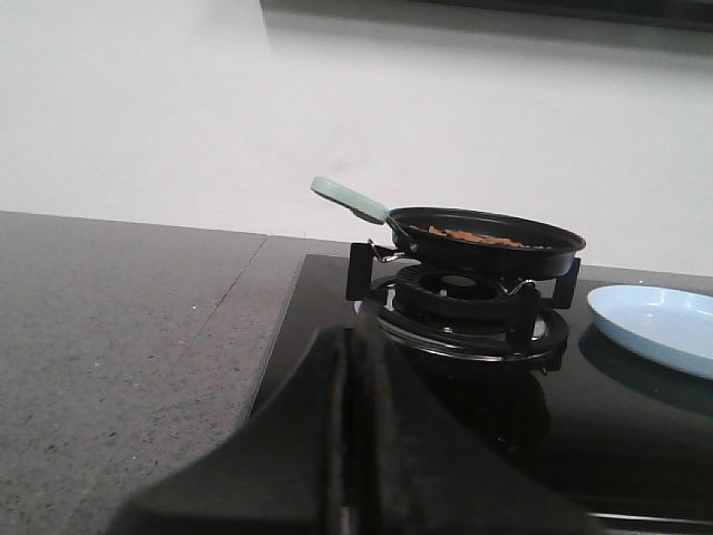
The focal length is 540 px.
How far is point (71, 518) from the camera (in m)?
0.232
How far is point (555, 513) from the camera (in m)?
0.058
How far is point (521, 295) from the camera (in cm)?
39.6
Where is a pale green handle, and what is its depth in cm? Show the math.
Pixel: (349, 198)
Edges: (312, 181), (386, 219)
Size in pixels = √((386 − 312)² + (219 − 181)²) = 83 px
Physical size ≈ 6.5 cm
Distance from the camera = focal length × physical size / size in pixels = 540 × 6.5 / 83 = 42.3 cm
